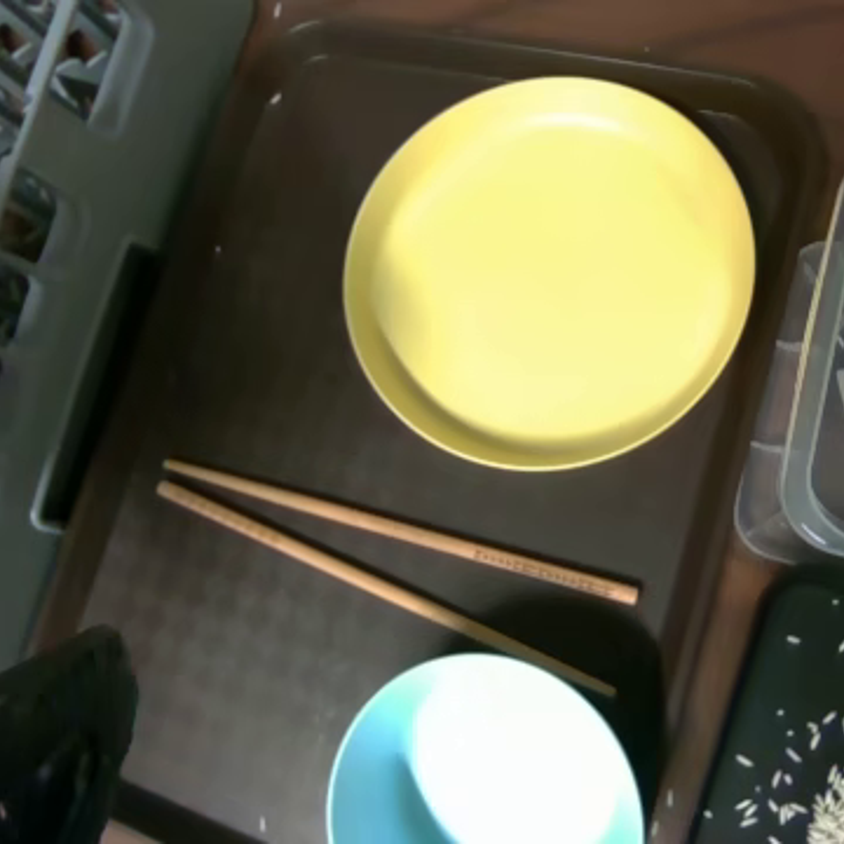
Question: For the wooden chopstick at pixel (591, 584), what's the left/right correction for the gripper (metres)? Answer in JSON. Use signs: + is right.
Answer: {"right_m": 0.039}

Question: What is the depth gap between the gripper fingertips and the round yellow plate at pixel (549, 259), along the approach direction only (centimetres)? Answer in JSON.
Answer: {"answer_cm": 28.8}

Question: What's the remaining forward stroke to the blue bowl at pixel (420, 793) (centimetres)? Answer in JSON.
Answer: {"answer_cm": 15.7}

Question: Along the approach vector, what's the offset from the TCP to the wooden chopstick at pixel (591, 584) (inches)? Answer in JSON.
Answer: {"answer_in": 7.9}

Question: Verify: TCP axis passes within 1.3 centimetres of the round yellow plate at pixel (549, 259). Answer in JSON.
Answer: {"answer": false}

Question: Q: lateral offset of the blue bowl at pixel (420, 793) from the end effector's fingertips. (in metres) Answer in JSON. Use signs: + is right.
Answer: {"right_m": -0.035}

